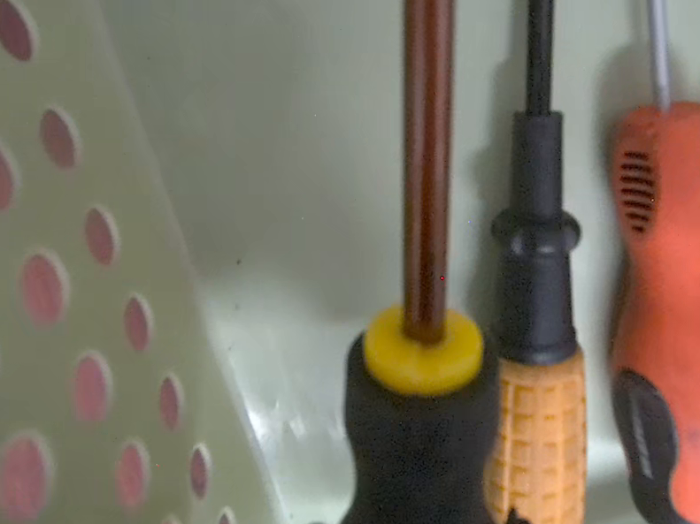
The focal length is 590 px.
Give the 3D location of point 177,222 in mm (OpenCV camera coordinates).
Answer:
(-32, -8, 118)

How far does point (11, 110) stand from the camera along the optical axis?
82 millimetres

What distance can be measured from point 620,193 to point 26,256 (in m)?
0.095

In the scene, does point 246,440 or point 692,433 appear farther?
point 246,440

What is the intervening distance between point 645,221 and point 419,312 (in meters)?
0.059

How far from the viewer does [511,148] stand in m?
0.106

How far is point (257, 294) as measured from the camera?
124 millimetres

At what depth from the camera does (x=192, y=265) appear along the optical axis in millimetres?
122

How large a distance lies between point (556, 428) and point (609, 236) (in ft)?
0.120

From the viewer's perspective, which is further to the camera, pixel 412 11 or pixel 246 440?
pixel 246 440

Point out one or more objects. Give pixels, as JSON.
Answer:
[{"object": "screwdriver", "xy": [426, 172]}]

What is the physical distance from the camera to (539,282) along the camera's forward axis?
0.350ft

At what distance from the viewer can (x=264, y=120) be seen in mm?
109

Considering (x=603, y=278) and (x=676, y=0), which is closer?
(x=676, y=0)

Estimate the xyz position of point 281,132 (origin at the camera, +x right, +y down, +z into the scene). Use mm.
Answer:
(-12, -22, 110)

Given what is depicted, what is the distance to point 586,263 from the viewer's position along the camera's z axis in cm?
11.8

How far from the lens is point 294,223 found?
0.117 metres

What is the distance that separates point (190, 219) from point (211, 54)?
3.0 centimetres
